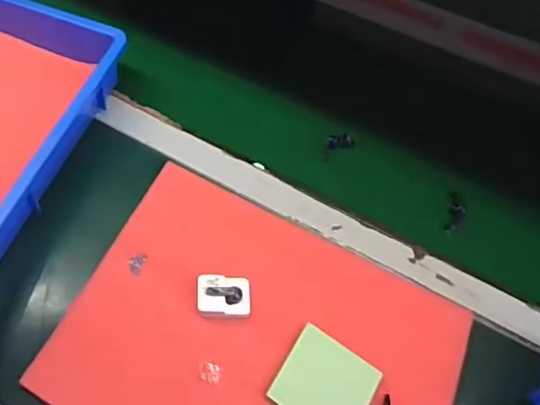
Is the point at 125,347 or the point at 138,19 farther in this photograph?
the point at 138,19

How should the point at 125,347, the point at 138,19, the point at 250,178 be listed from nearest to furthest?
the point at 125,347 → the point at 250,178 → the point at 138,19

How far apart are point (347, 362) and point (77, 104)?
368 mm

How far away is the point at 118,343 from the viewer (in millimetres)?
527

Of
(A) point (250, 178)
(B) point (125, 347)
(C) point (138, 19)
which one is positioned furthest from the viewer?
(C) point (138, 19)

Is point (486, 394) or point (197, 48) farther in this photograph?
point (197, 48)

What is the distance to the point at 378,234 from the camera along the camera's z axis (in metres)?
0.621

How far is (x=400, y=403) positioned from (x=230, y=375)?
149mm

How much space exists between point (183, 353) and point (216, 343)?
32 millimetres

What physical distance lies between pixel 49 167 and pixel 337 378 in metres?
0.342

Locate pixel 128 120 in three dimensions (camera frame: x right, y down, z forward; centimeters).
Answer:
(-17.4, -10.0, 64.5)

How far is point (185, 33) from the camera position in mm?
1066

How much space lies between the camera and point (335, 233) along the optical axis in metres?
0.621

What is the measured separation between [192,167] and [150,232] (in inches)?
3.99

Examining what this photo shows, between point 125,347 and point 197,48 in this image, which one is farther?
point 197,48

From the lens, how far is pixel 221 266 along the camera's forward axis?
0.567 meters

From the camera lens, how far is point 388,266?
614 millimetres

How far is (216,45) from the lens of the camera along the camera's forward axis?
1.076 meters

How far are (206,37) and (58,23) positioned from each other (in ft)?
1.601

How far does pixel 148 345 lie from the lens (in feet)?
1.742

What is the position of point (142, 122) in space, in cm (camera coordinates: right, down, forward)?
(-15.7, -9.8, 64.8)

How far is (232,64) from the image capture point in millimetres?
1091

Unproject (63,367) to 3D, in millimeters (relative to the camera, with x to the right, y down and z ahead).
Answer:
(-191, 149, 509)
